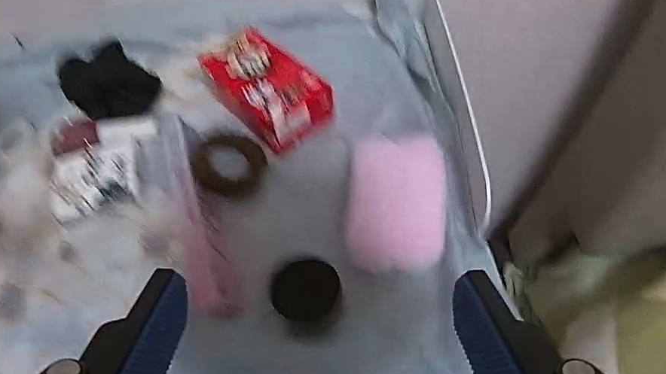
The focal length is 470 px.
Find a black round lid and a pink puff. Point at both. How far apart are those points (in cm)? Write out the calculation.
Black round lid: at (306, 290), depth ≈ 19.7 cm
Pink puff: at (398, 178), depth ≈ 22.2 cm
Gap across the image ≈ 6.5 cm
Depth gap = 22.2 - 19.7 = 2.5 cm
Distance = sqrt(gap across the image^2 + depth gap^2) = sqrt(6.5^2 + 2.5^2) = 7.0 cm
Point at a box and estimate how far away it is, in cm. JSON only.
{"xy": [264, 86], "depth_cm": 26.3}
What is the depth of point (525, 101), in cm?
42.5
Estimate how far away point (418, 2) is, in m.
0.315
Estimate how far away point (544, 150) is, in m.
0.491
